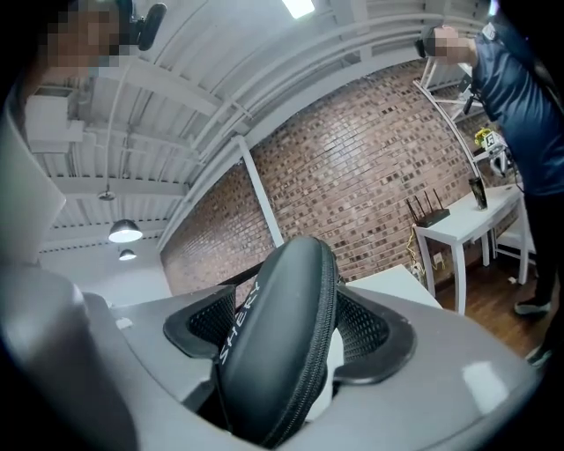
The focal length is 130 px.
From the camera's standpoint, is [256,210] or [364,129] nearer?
[364,129]

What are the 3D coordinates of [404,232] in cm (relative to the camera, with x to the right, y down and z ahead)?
(106.7, 7.9, 94.3)

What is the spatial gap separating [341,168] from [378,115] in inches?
27.45

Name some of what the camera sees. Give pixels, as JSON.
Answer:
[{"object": "glasses case", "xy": [278, 335]}]

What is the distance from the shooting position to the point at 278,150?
145.8 centimetres

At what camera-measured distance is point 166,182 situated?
2121 mm

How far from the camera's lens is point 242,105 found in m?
1.173

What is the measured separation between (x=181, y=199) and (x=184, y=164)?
3.794 ft

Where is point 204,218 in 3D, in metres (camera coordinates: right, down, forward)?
(-1.465, -0.096, 2.231)

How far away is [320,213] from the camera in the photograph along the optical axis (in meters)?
1.291

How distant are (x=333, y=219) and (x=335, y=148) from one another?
0.713 metres

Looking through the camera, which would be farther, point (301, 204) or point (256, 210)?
point (256, 210)

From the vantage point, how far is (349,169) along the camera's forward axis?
1.131 meters

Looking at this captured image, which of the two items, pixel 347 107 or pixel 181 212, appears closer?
pixel 347 107

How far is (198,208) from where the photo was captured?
7.584 feet

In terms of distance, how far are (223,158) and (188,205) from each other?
1.481 metres

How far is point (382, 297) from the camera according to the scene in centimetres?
5.8

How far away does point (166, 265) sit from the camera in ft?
12.215
